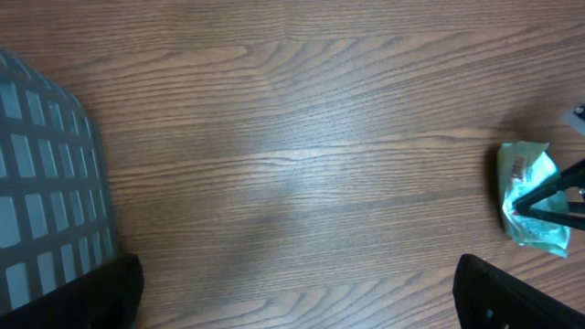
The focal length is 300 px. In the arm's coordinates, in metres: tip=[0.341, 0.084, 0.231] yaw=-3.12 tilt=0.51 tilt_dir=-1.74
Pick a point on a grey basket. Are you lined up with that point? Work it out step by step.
Grey basket: pixel (58, 224)
Spot straight below the gripper: (269, 205)
Error right in the picture ≈ -0.149 m
Error up in the picture ≈ -0.004 m
Picture right, in the arm's axes = (cos(yaw), sin(yaw)) = (cos(-3.12), sin(-3.12)) = (-1.000, -0.022)
Picture up, in the arm's axes = (-sin(yaw), cos(yaw)) = (0.022, -1.000)
Move = error right × picture right + error up × picture up = -0.149 × (-1.000, -0.022) + (-0.004) × (0.022, -1.000) = (0.149, 0.007) m
Target = tip + move = (0.341, 0.084) + (0.149, 0.007) = (0.490, 0.091) m
Distance to move = √(0.149² + 0.007²) = 0.149 m
Lined up (within 0.02 m)? 0.149 ≥ 0.02, so no
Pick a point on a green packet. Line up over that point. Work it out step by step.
Green packet: pixel (526, 168)
Spot straight below the gripper: (269, 205)
Error right in the picture ≈ 0.286 m
Error up in the picture ≈ 0.044 m
Picture right, in the arm's axes = (cos(yaw), sin(yaw)) = (cos(-3.12), sin(-3.12)) = (-1.000, -0.022)
Picture up, in the arm's axes = (-sin(yaw), cos(yaw)) = (0.022, -1.000)
Move = error right × picture right + error up × picture up = 0.286 × (-1.000, -0.022) + 0.044 × (0.022, -1.000) = (-0.285, -0.050) m
Target = tip + move = (0.341, 0.084) + (-0.285, -0.050) = (0.056, 0.034) m
Distance to move = √((-0.285)² + (-0.050)²) = 0.289 m
Lined up before moving (within 0.02 m)? 0.289 ≥ 0.02, so no
